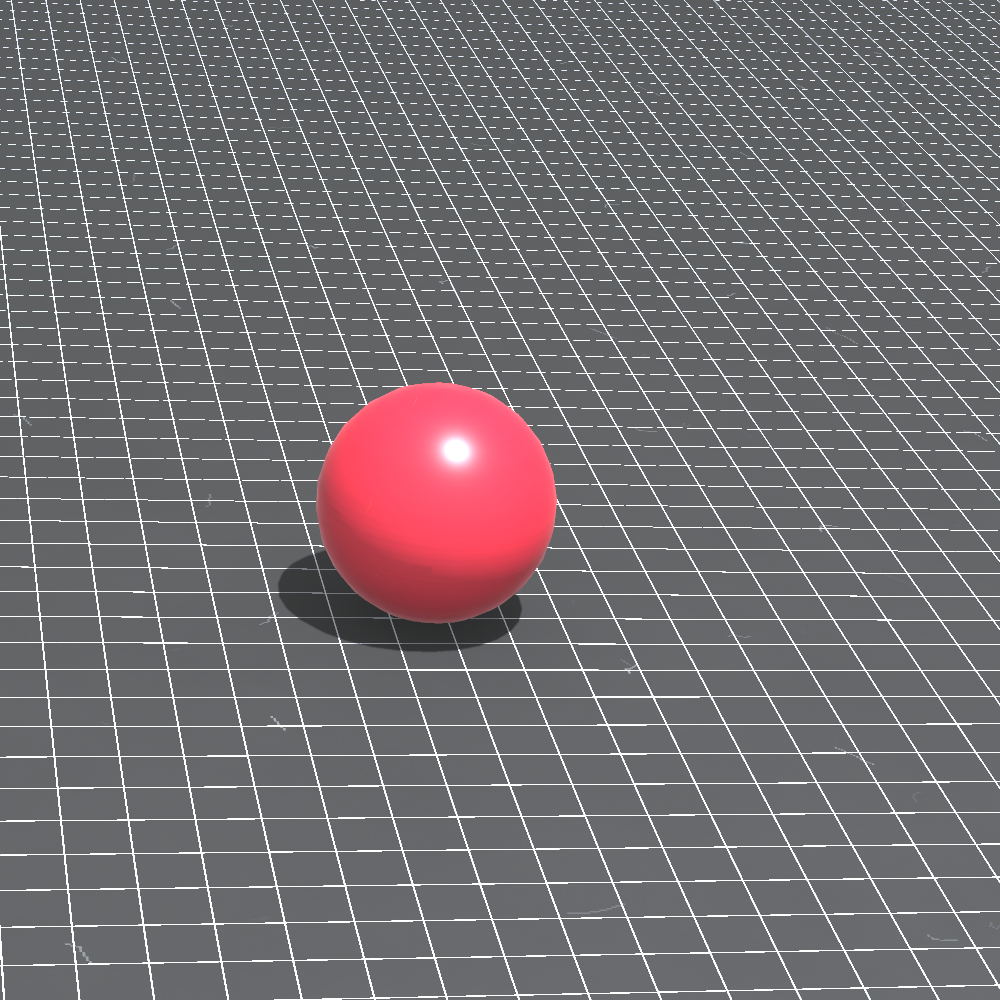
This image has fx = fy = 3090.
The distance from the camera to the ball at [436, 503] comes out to 69.7 cm.
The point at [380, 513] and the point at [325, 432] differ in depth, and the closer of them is the point at [380, 513].
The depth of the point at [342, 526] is 70.8 cm.
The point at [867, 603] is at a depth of 76.4 cm.
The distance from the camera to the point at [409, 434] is 70.2 cm.
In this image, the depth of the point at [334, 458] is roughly 71.3 cm.
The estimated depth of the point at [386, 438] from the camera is 70.4 cm.
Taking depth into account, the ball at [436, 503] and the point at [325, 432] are 14.3 cm apart.
